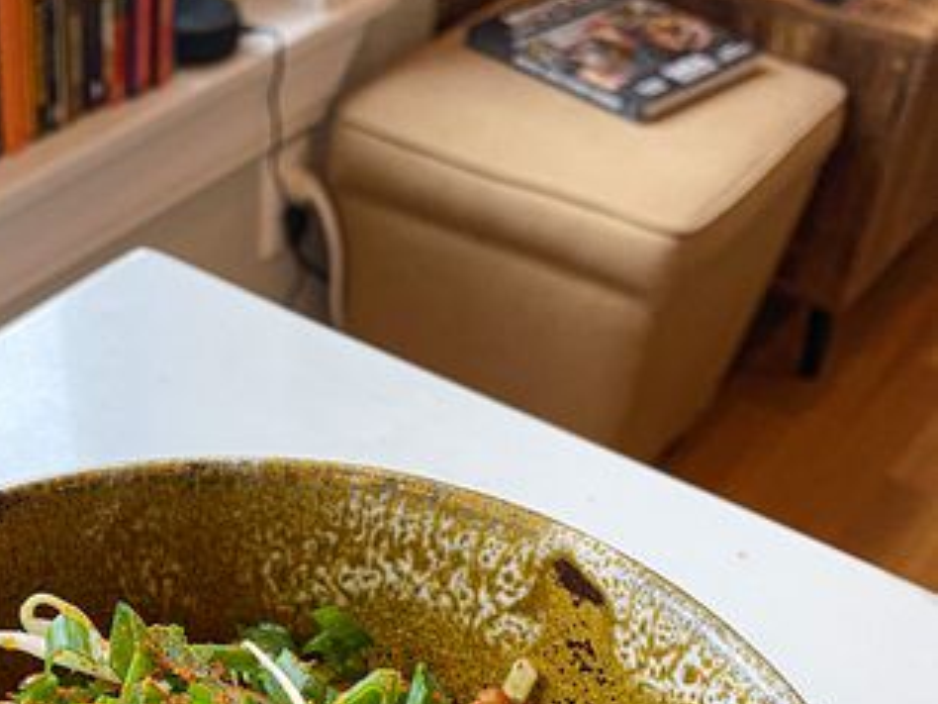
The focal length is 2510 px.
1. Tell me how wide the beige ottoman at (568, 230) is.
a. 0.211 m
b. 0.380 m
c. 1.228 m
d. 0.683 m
b. 0.380 m
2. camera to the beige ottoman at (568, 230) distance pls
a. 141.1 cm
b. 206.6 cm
b. 206.6 cm
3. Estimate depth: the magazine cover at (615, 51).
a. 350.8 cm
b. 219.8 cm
b. 219.8 cm
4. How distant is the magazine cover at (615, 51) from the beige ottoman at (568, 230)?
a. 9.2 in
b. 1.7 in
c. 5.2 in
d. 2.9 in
a. 9.2 in
